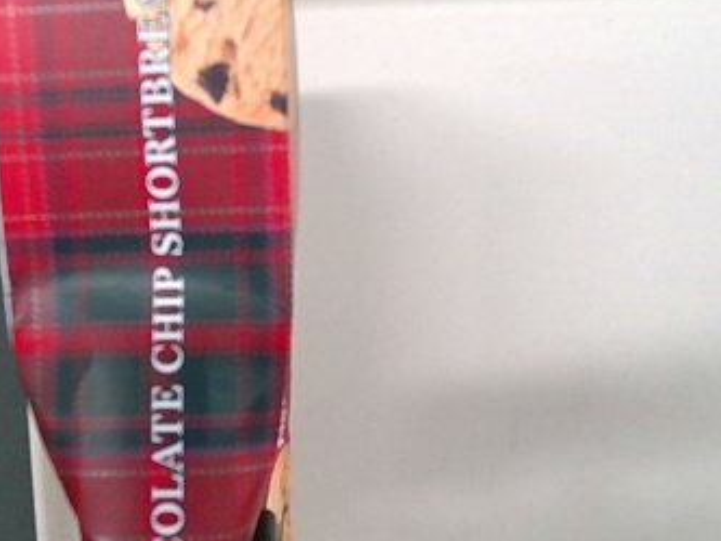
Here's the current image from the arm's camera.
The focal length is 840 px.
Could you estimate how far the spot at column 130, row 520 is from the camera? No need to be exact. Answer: Approximately 10 cm
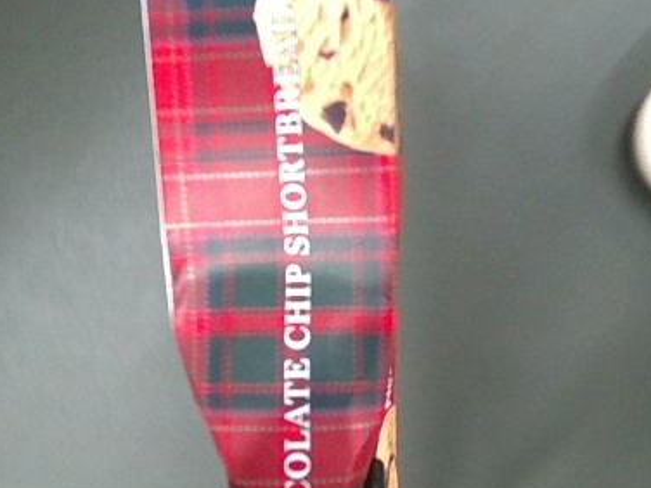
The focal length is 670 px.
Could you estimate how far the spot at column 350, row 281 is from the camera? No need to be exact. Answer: Approximately 11 cm
